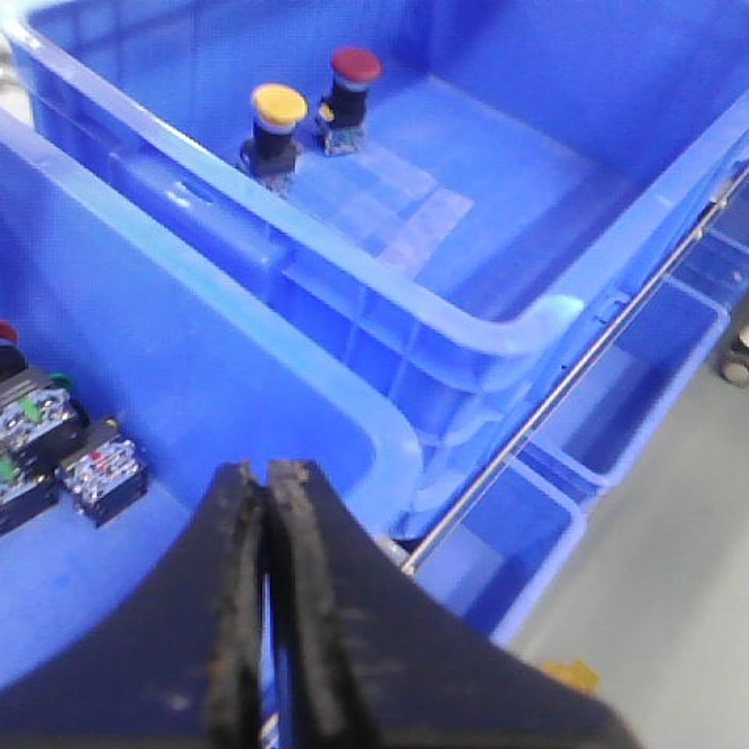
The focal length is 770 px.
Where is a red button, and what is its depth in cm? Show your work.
Pixel: (353, 63)
Endpoints: (333, 60), (381, 69)
Span in the image = √((381 − 333)² + (69 − 60)²) = 49 px
Actual span ≈ 3.6 cm
Depth = focal length × actual span ÷ span in the image = 770 × 3.6 ÷ 49 = 56.6 cm
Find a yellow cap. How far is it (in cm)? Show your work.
Pixel: (278, 105)
Endpoints: (253, 94), (304, 115)
Span in the image = √((304 − 253)² + (115 − 94)²) = 55 px
Actual span ≈ 3.7 cm
Depth = focal length × actual span ÷ span in the image = 770 × 3.7 ÷ 55 = 51.8 cm
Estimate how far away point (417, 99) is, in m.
0.689
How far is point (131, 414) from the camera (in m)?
0.388
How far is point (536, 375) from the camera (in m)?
0.380
